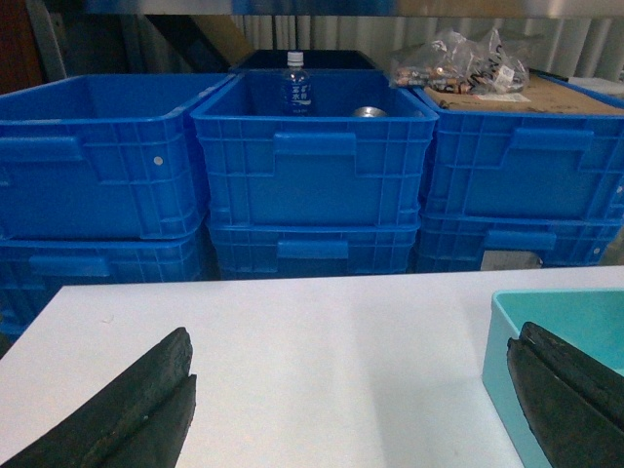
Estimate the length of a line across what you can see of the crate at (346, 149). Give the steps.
True size ~ 28.8 cm
Opposite edges: (204, 149), (425, 149)
Size in pixels = 425 - 204 = 221 px
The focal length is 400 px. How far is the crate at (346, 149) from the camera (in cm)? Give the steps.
Depth = focal length * true size / size in pixels = 400 * 28.8 / 221 = 52.1 cm
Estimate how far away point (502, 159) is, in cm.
56.0
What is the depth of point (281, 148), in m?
0.494
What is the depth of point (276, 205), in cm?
55.4
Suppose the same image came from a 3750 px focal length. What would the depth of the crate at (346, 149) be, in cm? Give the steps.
Depth = focal length * true size / size in pixels = 3750 * 28.8 / 221 = 488.7 cm
